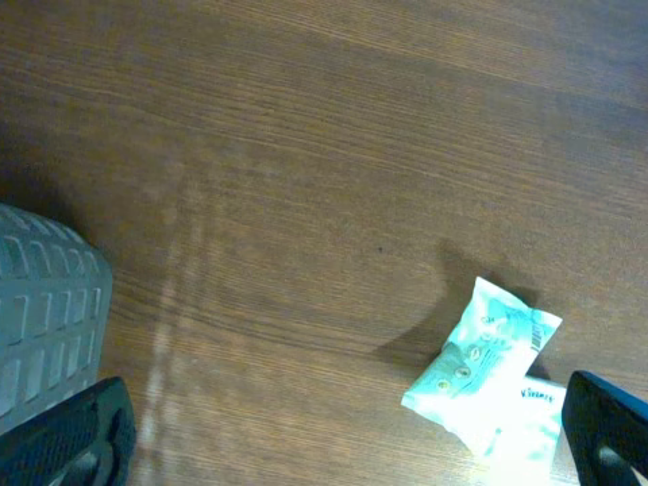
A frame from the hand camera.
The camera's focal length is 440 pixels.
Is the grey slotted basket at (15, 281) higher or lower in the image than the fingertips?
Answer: higher
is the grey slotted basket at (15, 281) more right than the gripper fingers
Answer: no
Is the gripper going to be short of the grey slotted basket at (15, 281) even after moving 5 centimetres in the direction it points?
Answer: yes
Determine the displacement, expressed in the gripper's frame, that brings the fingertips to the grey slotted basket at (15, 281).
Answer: left by 17.3 centimetres, down by 4.4 centimetres, forward by 12.1 centimetres
